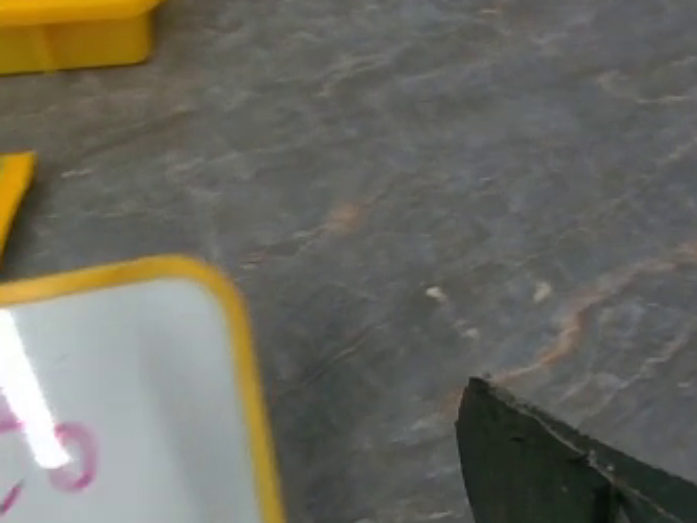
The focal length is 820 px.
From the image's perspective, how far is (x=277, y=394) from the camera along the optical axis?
35.0 centimetres

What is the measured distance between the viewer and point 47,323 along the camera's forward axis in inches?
8.12

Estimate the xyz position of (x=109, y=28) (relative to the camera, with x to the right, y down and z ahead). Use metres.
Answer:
(-0.115, -0.112, 0.387)

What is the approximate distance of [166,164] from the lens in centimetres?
39.7

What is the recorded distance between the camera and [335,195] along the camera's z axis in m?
0.396

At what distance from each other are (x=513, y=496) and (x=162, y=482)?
0.391 ft

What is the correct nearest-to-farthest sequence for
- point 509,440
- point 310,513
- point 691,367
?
point 509,440 → point 310,513 → point 691,367

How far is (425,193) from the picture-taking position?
40.0cm

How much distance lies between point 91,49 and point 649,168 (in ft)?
0.912

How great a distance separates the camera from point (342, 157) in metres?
0.406

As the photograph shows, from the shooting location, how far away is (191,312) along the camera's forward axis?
212mm

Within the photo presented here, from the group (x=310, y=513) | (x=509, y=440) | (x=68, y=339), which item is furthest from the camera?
(x=310, y=513)

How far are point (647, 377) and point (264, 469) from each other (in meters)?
0.209

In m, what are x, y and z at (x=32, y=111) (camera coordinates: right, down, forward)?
(-0.161, -0.077, 0.405)

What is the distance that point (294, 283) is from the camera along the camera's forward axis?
0.374 meters

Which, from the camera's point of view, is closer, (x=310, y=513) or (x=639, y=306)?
(x=310, y=513)

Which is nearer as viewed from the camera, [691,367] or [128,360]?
[128,360]

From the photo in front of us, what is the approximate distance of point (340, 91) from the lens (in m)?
0.423

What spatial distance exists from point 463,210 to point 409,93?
71 millimetres

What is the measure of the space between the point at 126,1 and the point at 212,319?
21.0 cm

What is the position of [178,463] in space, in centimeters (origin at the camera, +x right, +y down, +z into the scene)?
(-4.6, 5.5, 21.8)

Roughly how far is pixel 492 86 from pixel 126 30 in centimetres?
18.5
